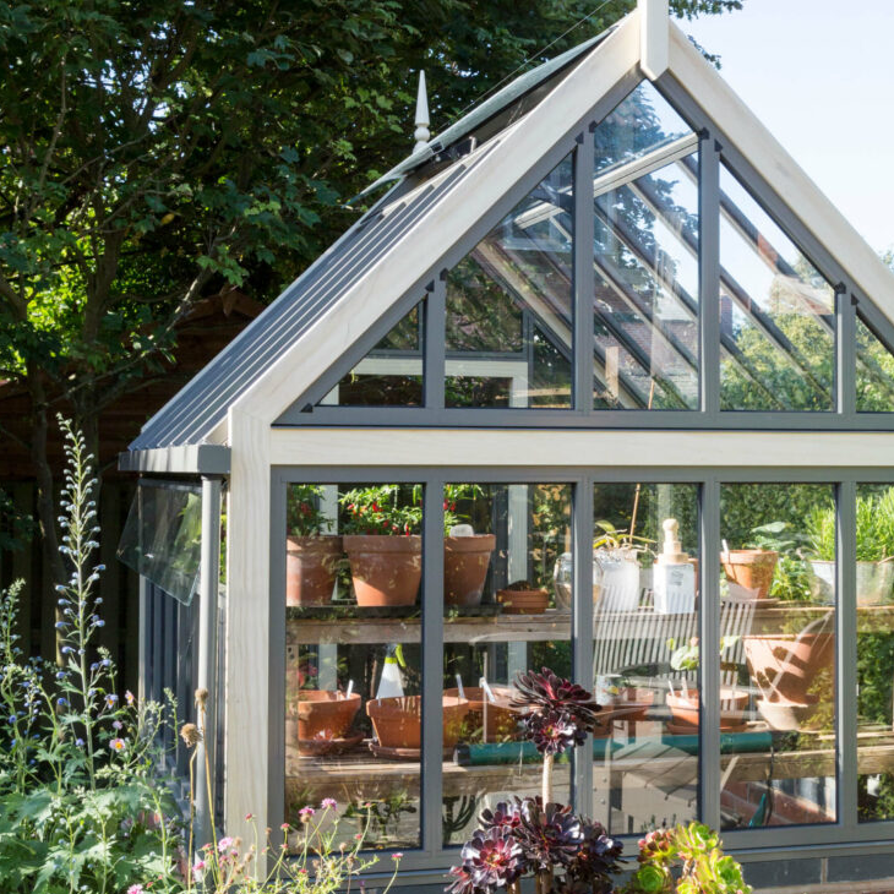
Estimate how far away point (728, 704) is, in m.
5.180
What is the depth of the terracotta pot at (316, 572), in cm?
482.4
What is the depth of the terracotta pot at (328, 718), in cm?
480.9
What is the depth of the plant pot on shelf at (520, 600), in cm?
500.0
